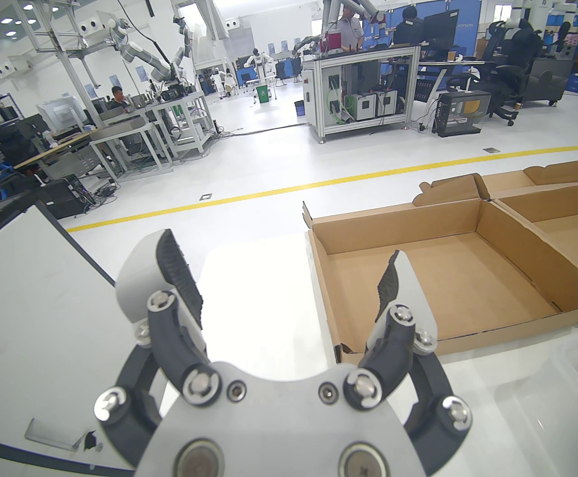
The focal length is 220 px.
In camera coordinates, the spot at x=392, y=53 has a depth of 7.6 feet.
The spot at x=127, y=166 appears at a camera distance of 11.7 feet.
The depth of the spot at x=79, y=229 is 7.4 feet.
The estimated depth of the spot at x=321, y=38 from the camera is 8.4 feet.
